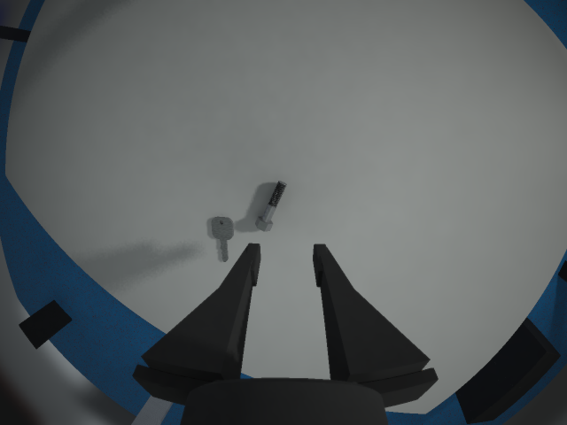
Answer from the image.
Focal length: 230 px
Would the hand remain short of the bolt following a 10 centimeters forward move along its axis? Reply YES or NO. Answer: NO
With respect to the gripper, is the bolt located on the left or on the right? Answer: left
What is the forward (approach-axis) distance from the jaw tips to the point at <530, 138>? Answer: 4.0 centimeters
